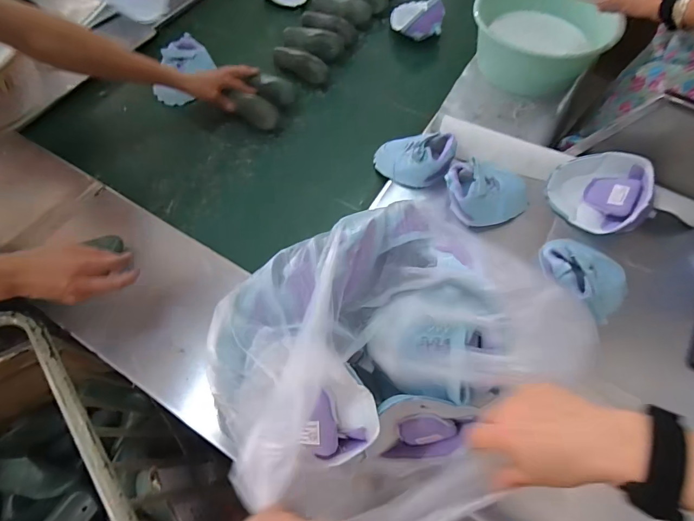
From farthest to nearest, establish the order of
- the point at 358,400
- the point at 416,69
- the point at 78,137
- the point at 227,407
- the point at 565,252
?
1. the point at 416,69
2. the point at 78,137
3. the point at 565,252
4. the point at 358,400
5. the point at 227,407

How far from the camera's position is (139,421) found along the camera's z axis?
0.818m

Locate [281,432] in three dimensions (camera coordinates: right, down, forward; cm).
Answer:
(-6.2, 16.2, 35.9)

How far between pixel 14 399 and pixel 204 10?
1065 millimetres

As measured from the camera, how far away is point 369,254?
1.559 ft

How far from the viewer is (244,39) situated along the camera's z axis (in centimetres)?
106.1

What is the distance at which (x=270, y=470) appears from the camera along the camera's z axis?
34.3cm

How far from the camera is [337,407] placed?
1.393ft

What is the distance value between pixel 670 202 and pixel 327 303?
0.699 m

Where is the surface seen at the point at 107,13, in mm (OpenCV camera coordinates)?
(-582, -598, 924)

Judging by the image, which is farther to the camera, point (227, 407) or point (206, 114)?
point (206, 114)

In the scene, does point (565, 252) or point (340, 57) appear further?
point (340, 57)

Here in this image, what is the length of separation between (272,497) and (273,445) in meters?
0.042

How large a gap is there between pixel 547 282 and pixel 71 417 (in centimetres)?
64.3

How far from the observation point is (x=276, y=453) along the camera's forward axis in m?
0.348

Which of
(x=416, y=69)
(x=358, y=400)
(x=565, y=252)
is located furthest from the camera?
(x=416, y=69)

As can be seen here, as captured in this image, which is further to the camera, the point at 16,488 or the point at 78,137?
the point at 78,137

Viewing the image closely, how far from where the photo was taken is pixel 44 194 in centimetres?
75.6

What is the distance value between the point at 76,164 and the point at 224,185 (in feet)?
1.047

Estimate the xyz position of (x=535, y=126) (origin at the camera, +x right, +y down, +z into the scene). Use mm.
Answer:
(413, -293, 833)

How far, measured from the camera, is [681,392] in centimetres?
58.7

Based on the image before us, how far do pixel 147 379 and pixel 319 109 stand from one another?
0.675 meters

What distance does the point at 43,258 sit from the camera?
0.504 metres
